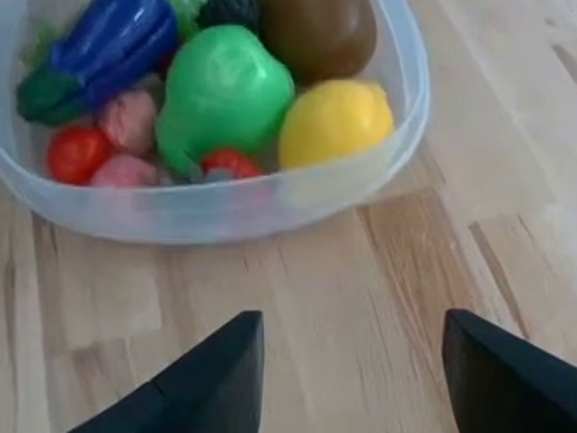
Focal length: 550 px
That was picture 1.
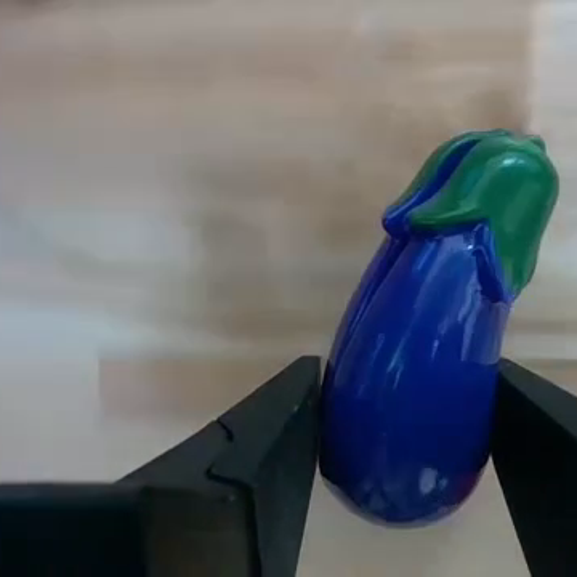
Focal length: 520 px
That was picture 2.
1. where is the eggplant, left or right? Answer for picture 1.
left
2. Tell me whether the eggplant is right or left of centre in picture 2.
right
